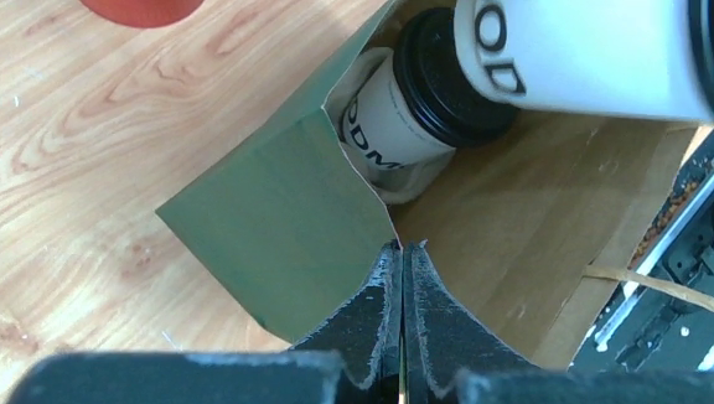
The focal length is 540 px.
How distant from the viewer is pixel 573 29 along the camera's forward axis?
16.5 centimetres

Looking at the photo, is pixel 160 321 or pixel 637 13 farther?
pixel 160 321

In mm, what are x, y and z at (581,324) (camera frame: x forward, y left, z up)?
(174, -76, -41)

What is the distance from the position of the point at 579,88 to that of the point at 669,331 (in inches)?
16.74

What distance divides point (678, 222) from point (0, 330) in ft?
1.897

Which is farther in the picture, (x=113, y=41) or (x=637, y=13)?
(x=113, y=41)

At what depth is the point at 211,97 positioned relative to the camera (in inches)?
16.58

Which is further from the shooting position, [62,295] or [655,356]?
[655,356]

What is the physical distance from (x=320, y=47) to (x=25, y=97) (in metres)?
0.214

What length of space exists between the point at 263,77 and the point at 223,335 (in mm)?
200

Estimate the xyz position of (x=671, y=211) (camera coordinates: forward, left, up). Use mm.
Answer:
(513, -318, -10)

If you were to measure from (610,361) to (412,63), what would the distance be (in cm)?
38.0

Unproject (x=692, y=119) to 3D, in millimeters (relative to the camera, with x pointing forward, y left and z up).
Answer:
(154, -103, 25)

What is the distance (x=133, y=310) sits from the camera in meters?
0.396

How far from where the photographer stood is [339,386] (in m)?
0.034

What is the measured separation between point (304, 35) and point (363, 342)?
395 mm

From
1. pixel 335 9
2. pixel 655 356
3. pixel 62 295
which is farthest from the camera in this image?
pixel 655 356

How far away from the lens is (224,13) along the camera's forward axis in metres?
0.429

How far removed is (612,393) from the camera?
32mm

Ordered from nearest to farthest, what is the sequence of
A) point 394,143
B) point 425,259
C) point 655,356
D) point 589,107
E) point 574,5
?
point 425,259, point 574,5, point 589,107, point 394,143, point 655,356

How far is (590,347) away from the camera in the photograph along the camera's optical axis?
1.577 ft

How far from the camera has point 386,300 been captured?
3.99 inches

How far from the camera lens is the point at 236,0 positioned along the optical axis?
17.01 inches
